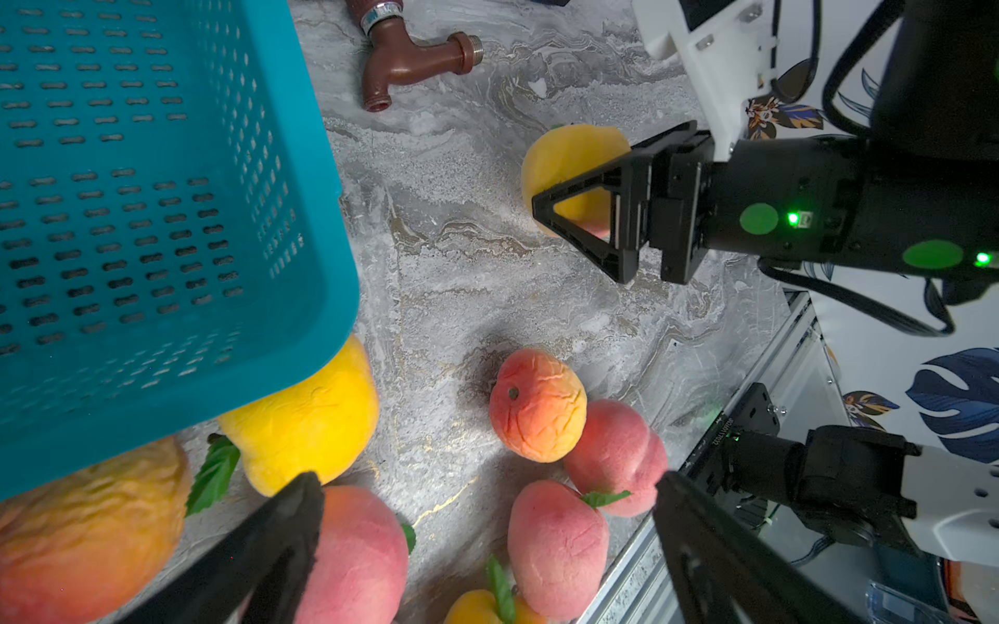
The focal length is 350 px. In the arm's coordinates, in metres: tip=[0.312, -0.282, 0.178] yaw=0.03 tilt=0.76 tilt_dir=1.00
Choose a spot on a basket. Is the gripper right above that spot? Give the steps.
Basket: pixel (178, 274)
Going straight down, the gripper lands at: (377, 406)
Offset right in the image ≈ -0.110 m
Offset up in the image ≈ 0.074 m
Image right, in the arm's axes = (cos(yaw), sin(yaw)) = (cos(0.03), sin(0.03)) = (1.000, 0.030)
Image up, in the arm's axes = (-sin(yaw), cos(yaw)) = (-0.030, 1.000)
Move = offset right * image right + offset up * image up = -0.110 * (1.000, 0.030) + 0.074 * (-0.030, 1.000) = (-0.112, 0.071) m
Target = tip + move = (0.312, -0.282) + (-0.112, 0.071) = (0.200, -0.211) m
Length of the move = sqrt((-0.112)^2 + 0.071^2) = 0.133 m
Lined up (within 0.02 m)? 0.133 >= 0.02, so no
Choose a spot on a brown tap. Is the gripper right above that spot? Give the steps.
Brown tap: pixel (400, 63)
Going straight down, the gripper lands at: (377, 406)
Offset right in the image ≈ 0.003 m
Offset up in the image ≈ 0.221 m
Image right, in the arm's axes = (cos(yaw), sin(yaw)) = (cos(0.03), sin(0.03)) = (1.000, 0.030)
Image up, in the arm's axes = (-sin(yaw), cos(yaw)) = (-0.030, 1.000)
Move = offset right * image right + offset up * image up = 0.003 * (1.000, 0.030) + 0.221 * (-0.030, 1.000) = (-0.004, 0.221) m
Target = tip + move = (0.312, -0.282) + (-0.004, 0.221) = (0.308, -0.061) m
Length of the move = sqrt((-0.004)^2 + 0.221^2) = 0.221 m
Lined up (within 0.02 m)? 0.221 >= 0.02, so no
